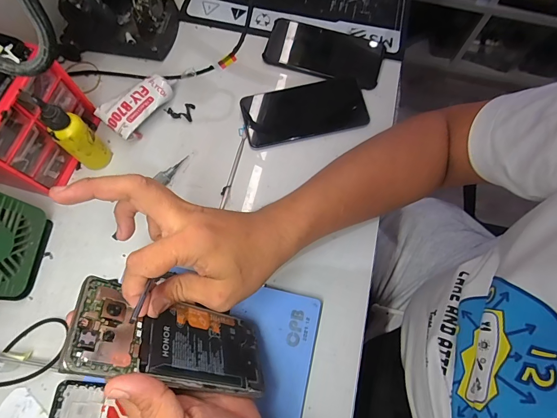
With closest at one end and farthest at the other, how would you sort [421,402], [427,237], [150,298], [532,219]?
[150,298]
[532,219]
[421,402]
[427,237]

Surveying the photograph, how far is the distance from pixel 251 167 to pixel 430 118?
215 millimetres

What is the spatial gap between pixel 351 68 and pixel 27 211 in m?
0.432

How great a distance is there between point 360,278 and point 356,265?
0.63 inches

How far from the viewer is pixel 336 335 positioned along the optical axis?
0.362 m

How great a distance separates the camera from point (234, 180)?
41.1 cm

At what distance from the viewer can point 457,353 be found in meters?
0.341

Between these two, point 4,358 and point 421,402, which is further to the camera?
point 421,402

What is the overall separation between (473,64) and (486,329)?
151.1 cm

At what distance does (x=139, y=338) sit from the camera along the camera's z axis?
0.802 feet

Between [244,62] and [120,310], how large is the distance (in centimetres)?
37.1

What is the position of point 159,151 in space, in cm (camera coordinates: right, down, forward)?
(-15.3, -7.4, 42.5)

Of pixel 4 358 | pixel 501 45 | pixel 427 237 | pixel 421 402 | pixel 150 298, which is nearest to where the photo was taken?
pixel 150 298

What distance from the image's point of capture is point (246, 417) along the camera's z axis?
0.262m

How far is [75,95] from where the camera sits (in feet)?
1.289

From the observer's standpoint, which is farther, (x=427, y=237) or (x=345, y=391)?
(x=427, y=237)

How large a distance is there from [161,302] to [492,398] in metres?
0.268

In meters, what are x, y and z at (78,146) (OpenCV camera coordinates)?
(-0.222, -0.069, 0.366)

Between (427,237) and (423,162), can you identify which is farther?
(427,237)

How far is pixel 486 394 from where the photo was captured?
259 millimetres

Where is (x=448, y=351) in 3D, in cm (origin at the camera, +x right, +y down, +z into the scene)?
(18.0, 15.1, 35.0)

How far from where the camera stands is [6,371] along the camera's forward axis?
33.3 cm

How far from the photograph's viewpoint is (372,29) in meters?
0.493
